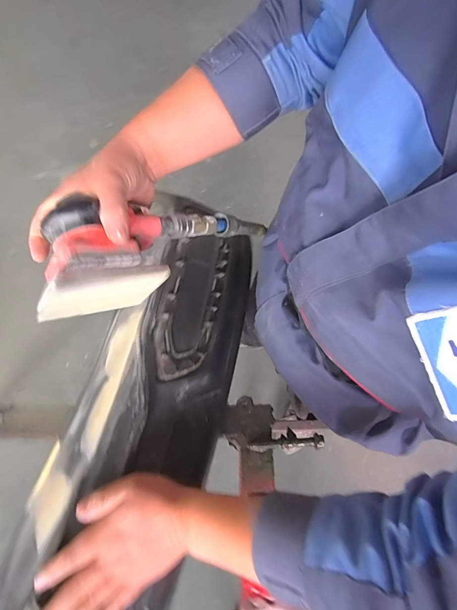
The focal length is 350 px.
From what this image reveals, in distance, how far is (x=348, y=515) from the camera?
278mm

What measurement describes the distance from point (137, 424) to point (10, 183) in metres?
1.699

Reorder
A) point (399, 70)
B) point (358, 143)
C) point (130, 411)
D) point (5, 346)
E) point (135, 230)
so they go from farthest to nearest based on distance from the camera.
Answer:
point (5, 346) > point (130, 411) > point (135, 230) > point (358, 143) > point (399, 70)

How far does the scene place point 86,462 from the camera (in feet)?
1.260

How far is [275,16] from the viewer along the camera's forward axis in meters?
0.323

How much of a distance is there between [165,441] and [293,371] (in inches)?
7.02

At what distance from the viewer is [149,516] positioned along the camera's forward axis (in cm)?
33.9

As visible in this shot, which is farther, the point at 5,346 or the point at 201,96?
the point at 5,346

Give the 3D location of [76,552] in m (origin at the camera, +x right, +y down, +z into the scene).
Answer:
(-0.145, 0.236, 0.334)

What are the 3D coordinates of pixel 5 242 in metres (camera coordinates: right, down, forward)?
(-0.980, -0.275, 1.540)

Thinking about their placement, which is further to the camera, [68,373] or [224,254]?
[68,373]

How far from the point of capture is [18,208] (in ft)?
5.380

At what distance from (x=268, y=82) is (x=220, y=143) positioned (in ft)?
0.243

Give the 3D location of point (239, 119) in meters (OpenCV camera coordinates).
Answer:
(0.011, -0.195, 0.369)

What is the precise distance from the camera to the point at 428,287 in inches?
7.95

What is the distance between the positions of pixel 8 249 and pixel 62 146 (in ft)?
1.908

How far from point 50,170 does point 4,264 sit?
54.0 centimetres

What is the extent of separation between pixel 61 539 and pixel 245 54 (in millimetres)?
505

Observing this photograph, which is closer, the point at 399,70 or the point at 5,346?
the point at 399,70

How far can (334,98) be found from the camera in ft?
0.803

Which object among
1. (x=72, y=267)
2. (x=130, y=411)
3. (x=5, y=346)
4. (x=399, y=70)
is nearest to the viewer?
(x=399, y=70)

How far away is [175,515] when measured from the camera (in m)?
0.338

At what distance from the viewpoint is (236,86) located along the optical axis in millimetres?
349
